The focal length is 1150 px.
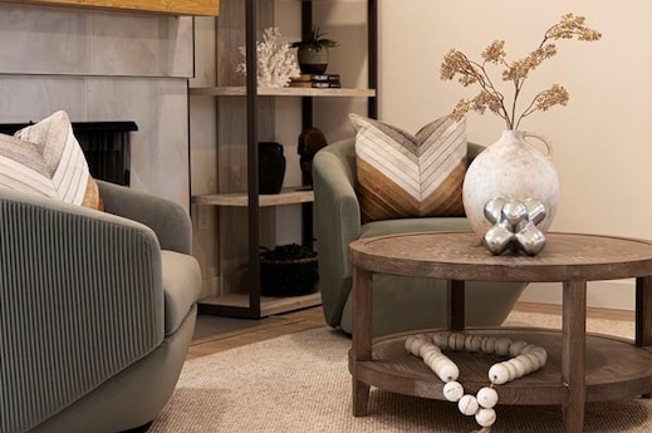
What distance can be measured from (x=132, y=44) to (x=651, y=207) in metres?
2.31

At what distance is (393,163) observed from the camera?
177 inches

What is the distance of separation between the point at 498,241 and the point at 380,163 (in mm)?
1446

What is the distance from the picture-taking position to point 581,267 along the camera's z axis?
293 cm

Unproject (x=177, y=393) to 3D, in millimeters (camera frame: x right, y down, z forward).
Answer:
(-450, 538, 3514)

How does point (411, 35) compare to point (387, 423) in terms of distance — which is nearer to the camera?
point (387, 423)

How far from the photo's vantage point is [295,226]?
5804 mm

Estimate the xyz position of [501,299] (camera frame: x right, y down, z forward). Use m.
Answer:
(0.63, 0.30, 4.15)

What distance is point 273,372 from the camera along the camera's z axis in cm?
382

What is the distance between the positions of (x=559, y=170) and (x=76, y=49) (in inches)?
86.9

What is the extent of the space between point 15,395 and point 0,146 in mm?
717

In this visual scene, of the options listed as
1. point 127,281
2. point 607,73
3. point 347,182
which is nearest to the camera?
point 127,281

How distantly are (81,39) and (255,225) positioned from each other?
1.07 metres

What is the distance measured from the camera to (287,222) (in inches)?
226

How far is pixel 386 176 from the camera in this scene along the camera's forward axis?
4481 millimetres

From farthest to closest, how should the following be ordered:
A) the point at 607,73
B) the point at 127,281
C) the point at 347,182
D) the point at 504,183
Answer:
the point at 607,73 > the point at 347,182 > the point at 504,183 > the point at 127,281

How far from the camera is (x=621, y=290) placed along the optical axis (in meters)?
5.07

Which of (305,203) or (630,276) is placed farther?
(305,203)

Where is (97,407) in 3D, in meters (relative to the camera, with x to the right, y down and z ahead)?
(-0.57, 0.47, 2.87)

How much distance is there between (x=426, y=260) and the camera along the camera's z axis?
9.92 ft

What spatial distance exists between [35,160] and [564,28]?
5.26ft

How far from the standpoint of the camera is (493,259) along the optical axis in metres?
3.05

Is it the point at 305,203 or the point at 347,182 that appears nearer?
the point at 347,182
